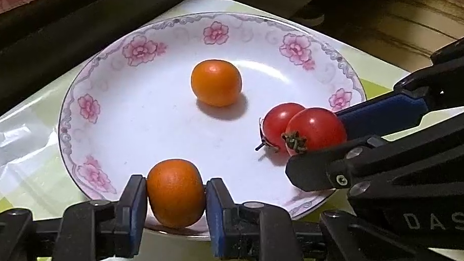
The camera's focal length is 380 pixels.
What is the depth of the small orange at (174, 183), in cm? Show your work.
Physical size ≈ 2.8 cm
Edge pixels: (171, 159), (181, 228)
Size in the image = √((181 - 171)² + (228 - 159)²) = 70 px
Distance = focal length × physical size / size in the image = 380 × 2.8 / 70 = 15.2 cm
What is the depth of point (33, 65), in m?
0.273
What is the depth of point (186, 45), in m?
0.281
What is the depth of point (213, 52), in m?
0.281
